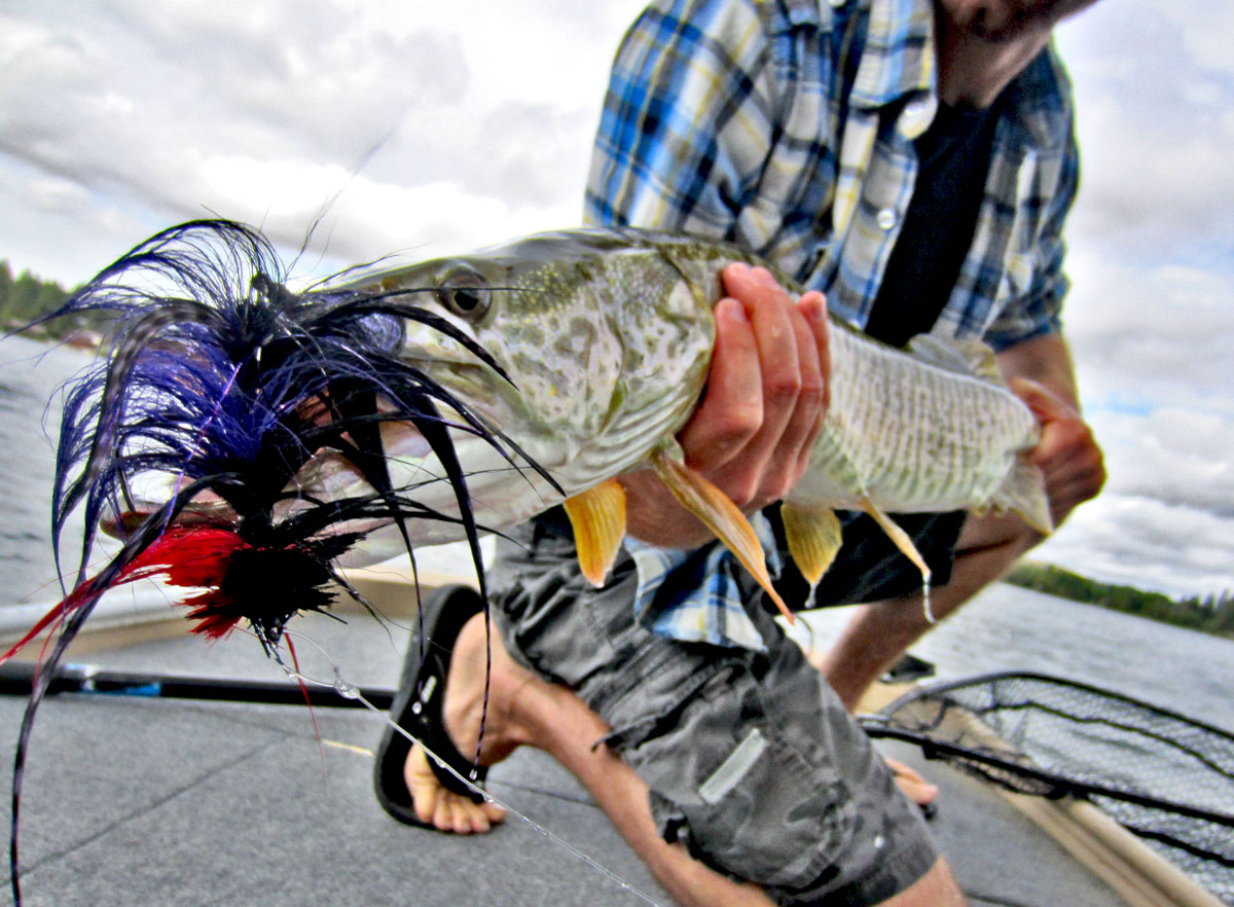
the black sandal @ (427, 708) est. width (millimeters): 110
